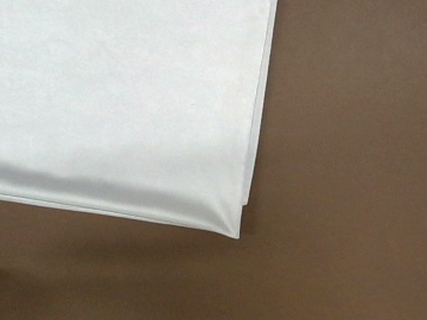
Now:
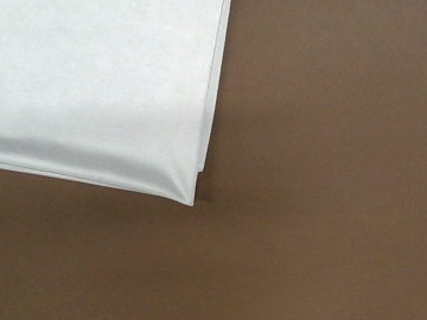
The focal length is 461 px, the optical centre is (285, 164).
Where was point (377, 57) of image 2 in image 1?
[412, 90]
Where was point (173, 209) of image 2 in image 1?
[220, 243]
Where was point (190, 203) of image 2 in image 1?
[236, 236]
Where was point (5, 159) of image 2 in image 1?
[57, 198]
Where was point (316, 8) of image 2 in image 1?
[352, 46]
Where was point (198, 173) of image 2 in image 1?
[243, 207]
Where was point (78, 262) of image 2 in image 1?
[126, 297]
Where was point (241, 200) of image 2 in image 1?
[284, 232]
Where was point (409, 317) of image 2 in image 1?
out of view
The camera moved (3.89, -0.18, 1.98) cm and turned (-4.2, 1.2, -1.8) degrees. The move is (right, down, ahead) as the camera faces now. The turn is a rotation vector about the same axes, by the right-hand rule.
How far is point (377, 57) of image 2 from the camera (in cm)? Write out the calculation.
Match in image 1: (412, 90)
Lens distortion: small
Without the rotation = (412, 90) rotated by (4.2, -1.2, 1.8) degrees = (406, 59)
Disparity in x = 406 − 377 = 29 px
Pixels from centre = 406 − 285 = 121 px
Depth = (focal length × move right − pixels from centre × move ahead) / disparity = (461 × 3.89 − 121 × 1.98) / 29 = (1793.29 − 239.58) / 29 = 1553.71 / 29 = 53.6 cm
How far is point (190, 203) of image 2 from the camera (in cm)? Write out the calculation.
Match in image 1: (236, 236)
Lens distortion: small
Without the rotation = (236, 236) rotated by (4.2, -1.2, 1.8) degrees = (225, 200)
Disparity in x = 225 − 190 = 35 px
Pixels from centre = 225 − 285 = -60 px
Depth = (focal length × move right − pixels from centre × move ahead) / disparity = (461 × 3.89 − (-60) × 1.98) / 35 = (1793.29 − (-118.8)) / 35 = 1912.09 / 35 = 54.6 cm
